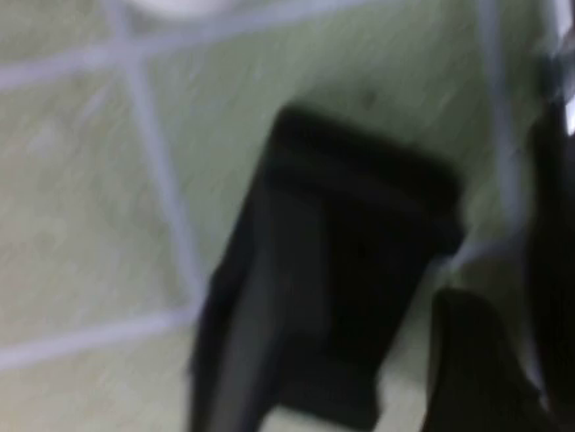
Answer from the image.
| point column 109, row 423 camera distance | 13.0 cm |
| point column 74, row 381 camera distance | 12.7 cm |
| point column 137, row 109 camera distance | 11.5 cm |
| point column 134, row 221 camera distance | 12.0 cm |
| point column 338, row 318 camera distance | 10.9 cm |
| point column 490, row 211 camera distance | 11.9 cm |
